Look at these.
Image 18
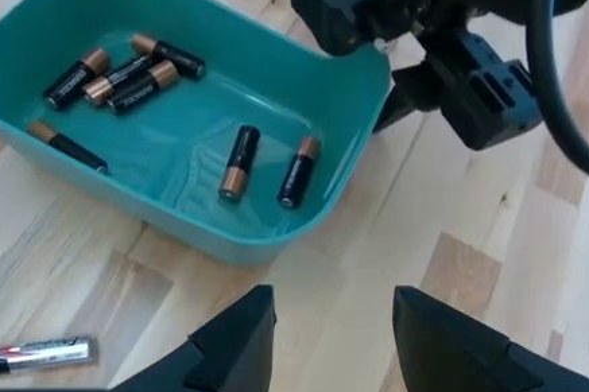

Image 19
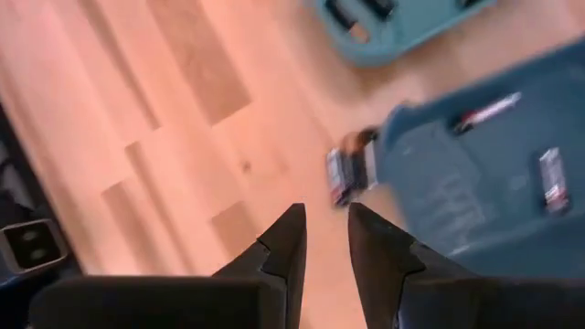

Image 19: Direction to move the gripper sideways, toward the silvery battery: right.
